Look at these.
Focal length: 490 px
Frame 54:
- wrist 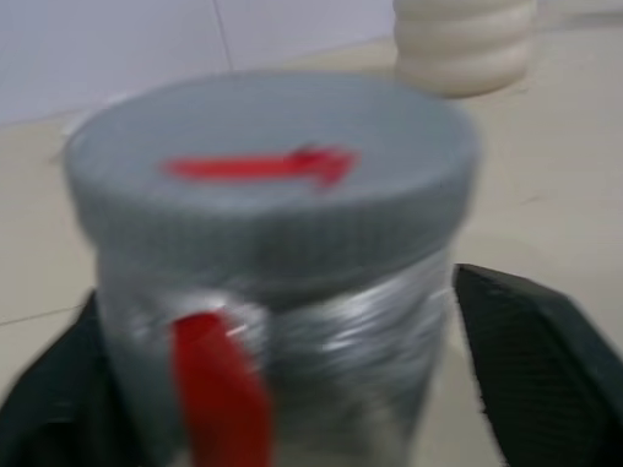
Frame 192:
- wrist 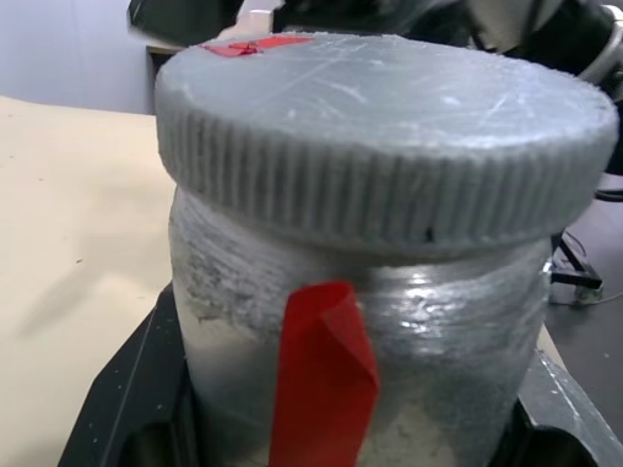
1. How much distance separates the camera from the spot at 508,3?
9.9 inches
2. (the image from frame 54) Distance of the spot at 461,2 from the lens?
13.9 inches
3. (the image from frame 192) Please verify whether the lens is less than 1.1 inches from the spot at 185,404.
no
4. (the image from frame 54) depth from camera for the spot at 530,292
2.9 inches
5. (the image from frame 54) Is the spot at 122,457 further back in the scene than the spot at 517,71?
no
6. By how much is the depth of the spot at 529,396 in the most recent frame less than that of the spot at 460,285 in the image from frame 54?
1.0 inches
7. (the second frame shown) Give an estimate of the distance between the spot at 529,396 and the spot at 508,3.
9.6 inches
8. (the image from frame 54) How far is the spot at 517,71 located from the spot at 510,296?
14.1 inches
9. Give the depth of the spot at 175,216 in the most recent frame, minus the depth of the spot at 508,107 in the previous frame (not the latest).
-11.9 inches
